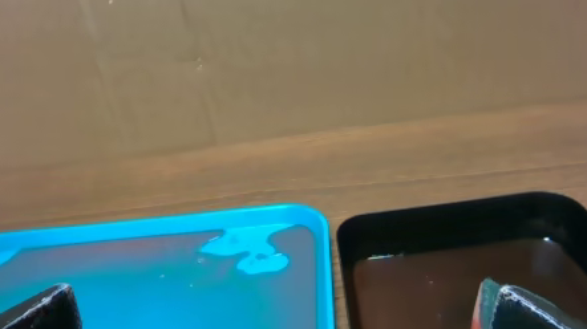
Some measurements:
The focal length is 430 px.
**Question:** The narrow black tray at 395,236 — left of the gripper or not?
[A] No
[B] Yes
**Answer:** [A]

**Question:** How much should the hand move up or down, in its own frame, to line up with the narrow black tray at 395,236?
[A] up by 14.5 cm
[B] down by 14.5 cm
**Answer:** [B]

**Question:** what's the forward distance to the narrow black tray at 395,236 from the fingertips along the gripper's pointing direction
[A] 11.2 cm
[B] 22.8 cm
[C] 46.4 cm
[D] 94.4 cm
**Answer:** [B]

